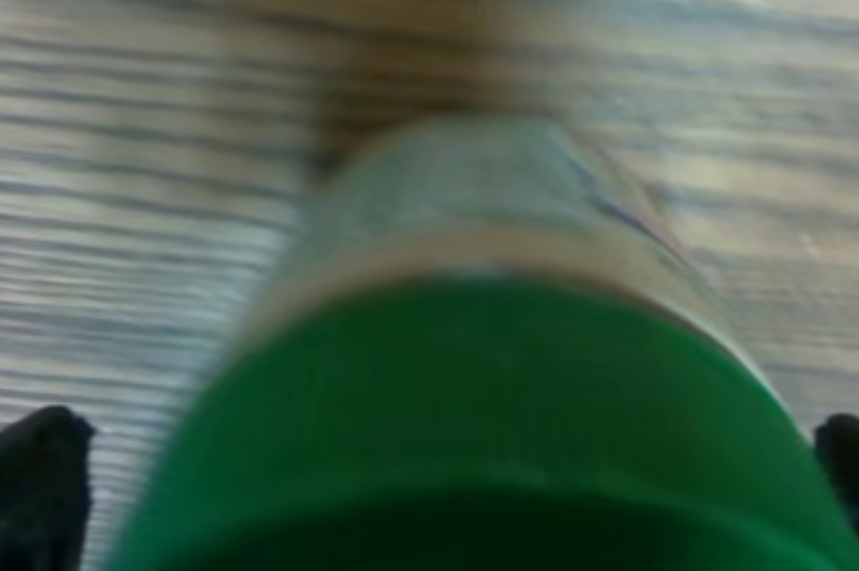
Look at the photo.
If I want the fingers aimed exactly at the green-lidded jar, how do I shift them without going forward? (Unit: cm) 0.2 cm right, then 3.6 cm up
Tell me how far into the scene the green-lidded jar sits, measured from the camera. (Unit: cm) About 5.0 cm
